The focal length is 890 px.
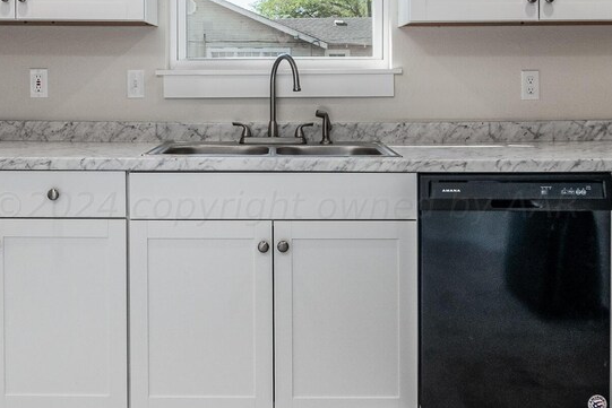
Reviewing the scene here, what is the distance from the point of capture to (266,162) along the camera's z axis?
7.81 feet

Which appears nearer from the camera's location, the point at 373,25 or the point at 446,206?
the point at 446,206

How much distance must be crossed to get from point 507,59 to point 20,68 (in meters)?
1.68

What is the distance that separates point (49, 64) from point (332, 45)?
0.99 meters

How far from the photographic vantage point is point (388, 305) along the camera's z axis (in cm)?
244

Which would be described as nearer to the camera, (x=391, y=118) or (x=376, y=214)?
(x=376, y=214)

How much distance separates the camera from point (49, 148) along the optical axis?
8.93 ft

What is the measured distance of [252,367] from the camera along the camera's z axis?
245 centimetres

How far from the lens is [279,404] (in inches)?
97.1

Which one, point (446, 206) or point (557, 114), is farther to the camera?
point (557, 114)

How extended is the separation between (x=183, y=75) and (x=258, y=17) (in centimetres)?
34

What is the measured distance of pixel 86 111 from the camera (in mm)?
3076

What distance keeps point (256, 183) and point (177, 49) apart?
928 millimetres

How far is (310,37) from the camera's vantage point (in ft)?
10.3

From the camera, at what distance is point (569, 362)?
2426mm

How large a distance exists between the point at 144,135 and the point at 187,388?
0.98m

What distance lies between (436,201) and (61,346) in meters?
1.10

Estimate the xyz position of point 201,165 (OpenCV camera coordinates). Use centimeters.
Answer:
(-28, -10, 238)

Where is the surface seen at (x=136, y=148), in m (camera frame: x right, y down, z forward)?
(-0.53, -0.17, 2.77)

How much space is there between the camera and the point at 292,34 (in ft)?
10.3

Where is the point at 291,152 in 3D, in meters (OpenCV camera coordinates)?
(-0.05, -0.17, 2.93)
